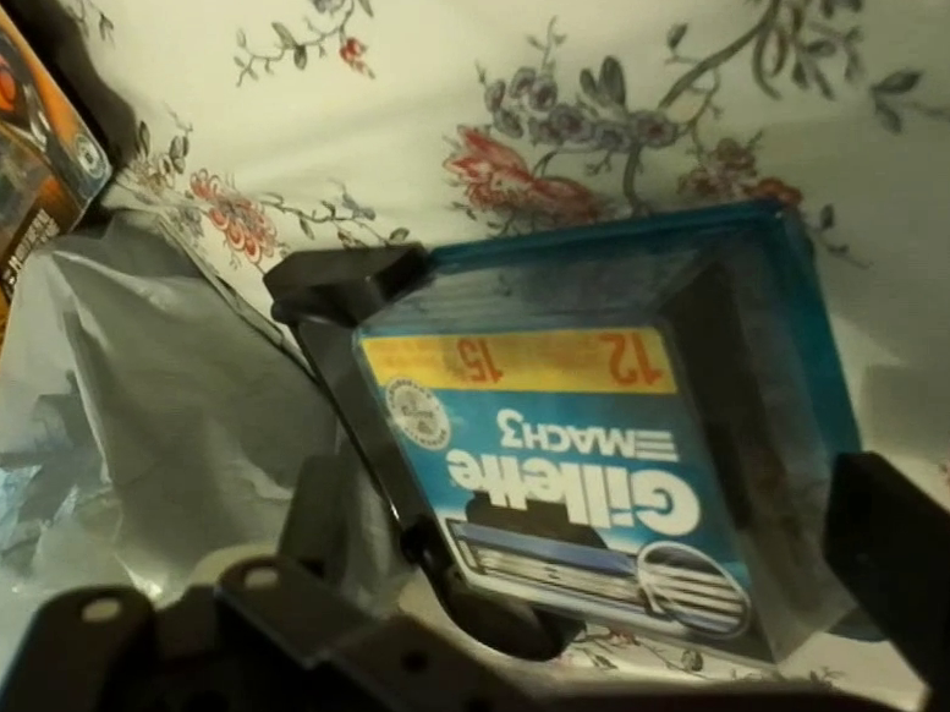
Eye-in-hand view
the Gillette box located at (600, 368) grip opening: 99 mm
the Gillette box located at (600, 368) z-depth: 161 mm
